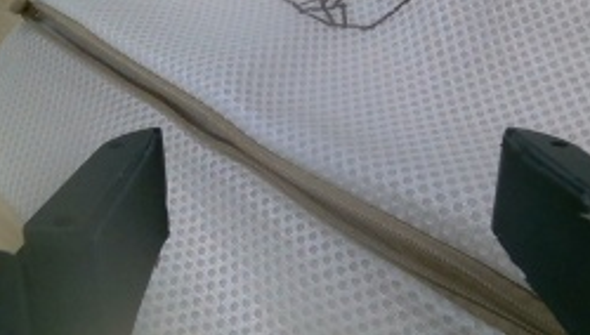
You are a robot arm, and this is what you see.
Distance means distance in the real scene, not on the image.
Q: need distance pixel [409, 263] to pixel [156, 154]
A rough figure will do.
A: 9 cm
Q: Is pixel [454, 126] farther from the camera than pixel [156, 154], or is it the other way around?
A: pixel [454, 126]
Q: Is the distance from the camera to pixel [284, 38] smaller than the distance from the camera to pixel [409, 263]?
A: no
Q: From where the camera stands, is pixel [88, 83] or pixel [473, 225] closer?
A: pixel [473, 225]
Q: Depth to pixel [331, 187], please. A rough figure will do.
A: 16 cm
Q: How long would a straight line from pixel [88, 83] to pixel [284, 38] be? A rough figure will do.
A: 9 cm
